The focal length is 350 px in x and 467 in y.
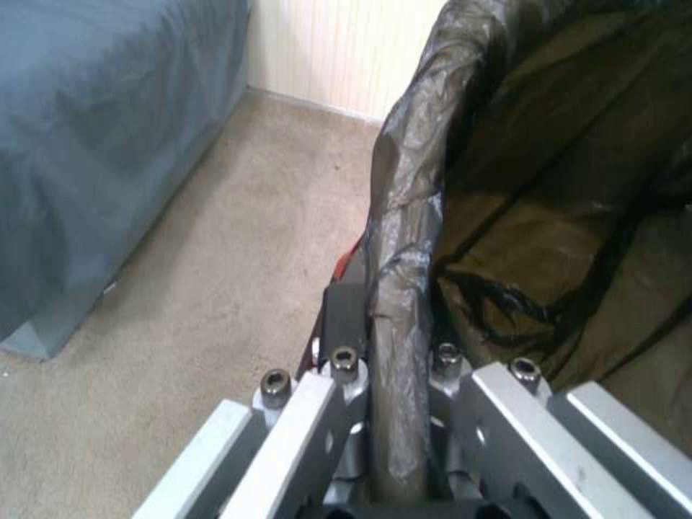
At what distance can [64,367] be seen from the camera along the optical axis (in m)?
0.52

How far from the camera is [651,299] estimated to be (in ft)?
0.65

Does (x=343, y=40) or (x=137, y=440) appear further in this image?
(x=343, y=40)

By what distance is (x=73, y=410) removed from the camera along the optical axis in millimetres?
491

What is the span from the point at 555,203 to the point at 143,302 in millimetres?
616

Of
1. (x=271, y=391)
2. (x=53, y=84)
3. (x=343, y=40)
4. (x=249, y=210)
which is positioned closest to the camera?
(x=271, y=391)

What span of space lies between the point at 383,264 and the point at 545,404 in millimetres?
52

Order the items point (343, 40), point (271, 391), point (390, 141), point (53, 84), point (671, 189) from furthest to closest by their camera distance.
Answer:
point (343, 40) → point (53, 84) → point (671, 189) → point (390, 141) → point (271, 391)

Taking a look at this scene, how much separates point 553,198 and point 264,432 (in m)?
0.19

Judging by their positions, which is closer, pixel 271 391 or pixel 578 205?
pixel 271 391

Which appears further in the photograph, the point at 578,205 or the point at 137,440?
the point at 137,440

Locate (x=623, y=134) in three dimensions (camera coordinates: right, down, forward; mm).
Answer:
(143, -50, 178)

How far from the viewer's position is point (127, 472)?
0.46 m

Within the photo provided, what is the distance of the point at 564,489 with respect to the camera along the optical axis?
0.06m

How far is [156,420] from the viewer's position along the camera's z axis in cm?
49.9

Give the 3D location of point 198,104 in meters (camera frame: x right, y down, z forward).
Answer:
(-0.276, -0.230, 0.675)

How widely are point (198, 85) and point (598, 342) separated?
68.8 cm

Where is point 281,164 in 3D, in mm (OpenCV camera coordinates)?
(-155, -189, 892)

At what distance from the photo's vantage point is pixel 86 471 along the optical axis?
1.483 feet

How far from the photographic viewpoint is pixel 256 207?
0.79m

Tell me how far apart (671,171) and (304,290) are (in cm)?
55.3

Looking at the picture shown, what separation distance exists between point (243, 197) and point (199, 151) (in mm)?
119

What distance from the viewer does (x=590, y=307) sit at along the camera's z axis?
210 mm
